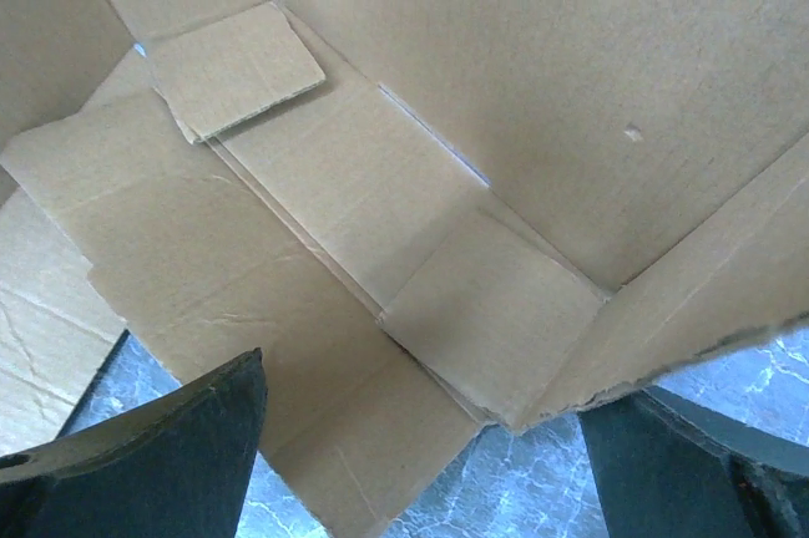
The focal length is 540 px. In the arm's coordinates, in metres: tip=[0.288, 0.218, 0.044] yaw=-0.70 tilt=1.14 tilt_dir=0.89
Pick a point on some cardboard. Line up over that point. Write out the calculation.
Cardboard: pixel (238, 65)
Going straight down, the gripper lands at: (421, 370)
Error right in the image ≈ -0.063 m
Error up in the image ≈ 0.105 m
Image right, in the arm's axes = (cos(yaw), sin(yaw)) = (cos(-0.70), sin(-0.70)) = (0.765, -0.644)
Image up, in the arm's axes = (-sin(yaw), cos(yaw)) = (0.644, 0.765)
Move = error right * image right + error up * image up = -0.063 * (0.765, -0.644) + 0.105 * (0.644, 0.765) = (0.019, 0.121) m
Goal = tip + move = (0.288, 0.218) + (0.019, 0.121) = (0.307, 0.339) m
Distance to move = sqrt(0.019^2 + 0.121^2) = 0.122 m
Lined up to begin with (within 0.02 m)? 0.122 >= 0.02, so no
